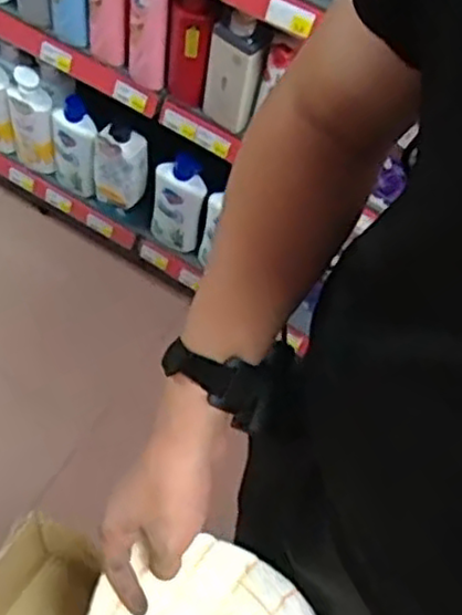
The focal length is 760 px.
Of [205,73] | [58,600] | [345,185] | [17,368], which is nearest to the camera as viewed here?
[345,185]

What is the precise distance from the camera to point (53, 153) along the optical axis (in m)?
1.466

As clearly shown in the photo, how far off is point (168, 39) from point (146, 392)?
777 mm

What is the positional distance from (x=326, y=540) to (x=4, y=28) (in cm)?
111.8

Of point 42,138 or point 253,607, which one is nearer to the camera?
point 253,607

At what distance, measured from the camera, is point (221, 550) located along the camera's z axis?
1.912 feet

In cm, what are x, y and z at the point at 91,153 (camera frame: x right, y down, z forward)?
(-26.3, -28.9, 140.0)

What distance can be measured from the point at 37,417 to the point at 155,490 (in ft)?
3.625

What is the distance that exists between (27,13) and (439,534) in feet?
3.701

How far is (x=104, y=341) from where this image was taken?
5.274 ft

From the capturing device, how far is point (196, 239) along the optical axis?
4.722 feet

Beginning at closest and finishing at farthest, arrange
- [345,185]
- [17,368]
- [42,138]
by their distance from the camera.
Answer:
[345,185], [42,138], [17,368]

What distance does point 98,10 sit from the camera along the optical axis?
3.673 ft

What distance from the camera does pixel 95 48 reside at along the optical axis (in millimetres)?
1194

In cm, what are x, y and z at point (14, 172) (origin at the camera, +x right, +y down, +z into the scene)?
(-44.9, -28.1, 154.2)

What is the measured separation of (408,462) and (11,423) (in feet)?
4.047

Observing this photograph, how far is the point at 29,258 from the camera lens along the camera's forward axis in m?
1.612

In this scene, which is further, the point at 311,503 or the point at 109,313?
the point at 109,313

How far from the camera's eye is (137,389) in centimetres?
160.4

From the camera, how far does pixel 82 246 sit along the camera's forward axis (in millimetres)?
1633

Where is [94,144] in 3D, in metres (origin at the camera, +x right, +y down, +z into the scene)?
(-0.252, -0.300, 1.373)

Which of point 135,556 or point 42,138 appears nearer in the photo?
point 135,556

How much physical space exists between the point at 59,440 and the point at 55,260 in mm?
375
